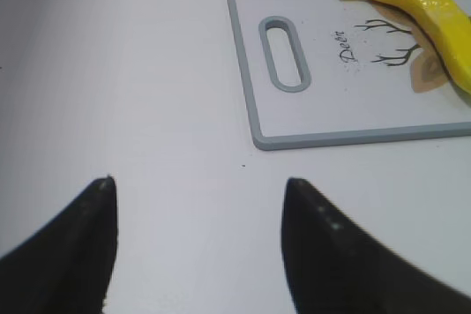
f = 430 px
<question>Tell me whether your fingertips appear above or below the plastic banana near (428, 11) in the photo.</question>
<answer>Below</answer>
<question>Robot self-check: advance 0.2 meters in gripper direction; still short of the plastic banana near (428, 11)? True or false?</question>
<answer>True</answer>
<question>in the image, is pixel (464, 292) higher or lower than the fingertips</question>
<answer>Lower</answer>
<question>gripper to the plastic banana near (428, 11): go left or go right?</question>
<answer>Right</answer>
